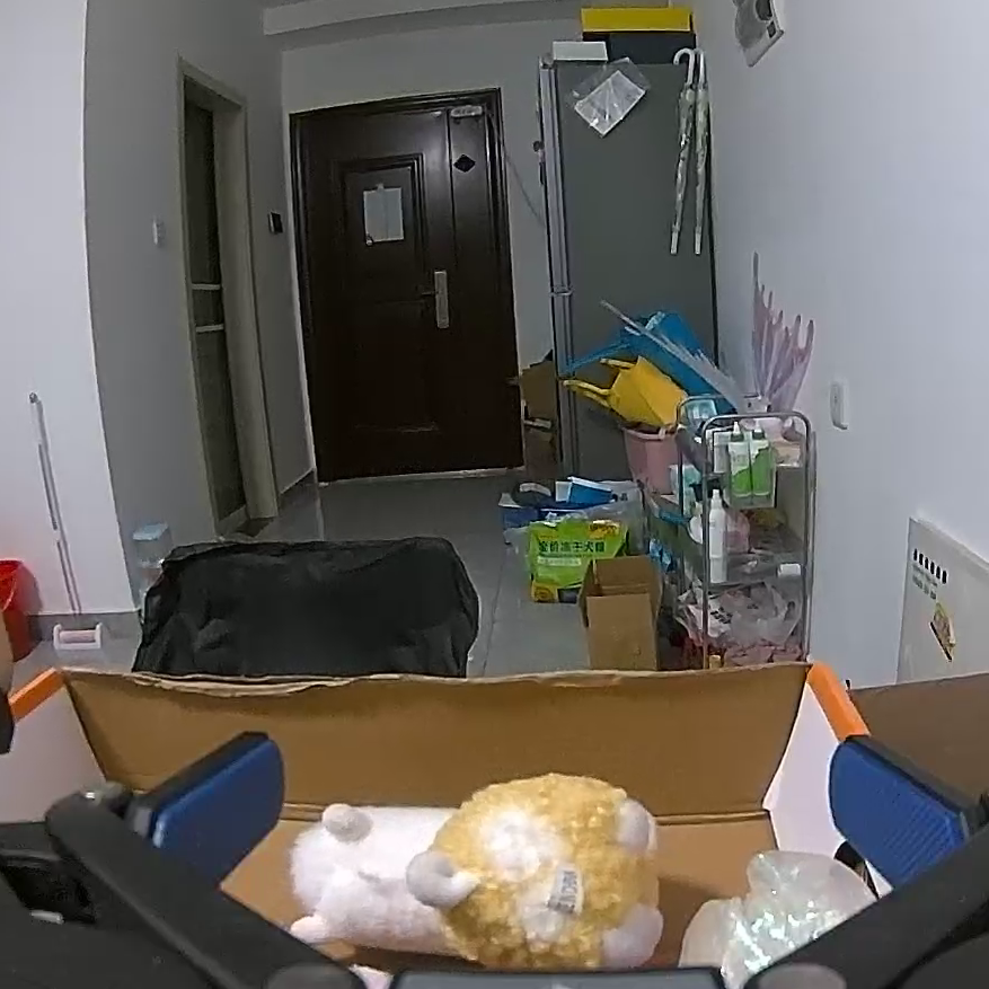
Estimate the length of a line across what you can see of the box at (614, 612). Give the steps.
Real span ≈ 17.2 cm
Endpoints: (583, 612), (656, 612)
Span in pixels = 656 − 583 = 73 px
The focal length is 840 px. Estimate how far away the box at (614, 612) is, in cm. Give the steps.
Distance = focal length × real span / span in pixels = 840 × 17.2 / 73 = 197.9 cm
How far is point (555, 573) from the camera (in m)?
2.412
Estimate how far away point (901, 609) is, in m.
1.358
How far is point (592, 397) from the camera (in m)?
2.536
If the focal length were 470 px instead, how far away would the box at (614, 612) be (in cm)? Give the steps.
Distance = focal length × real span / span in pixels = 470 × 17.2 / 73 = 110.7 cm
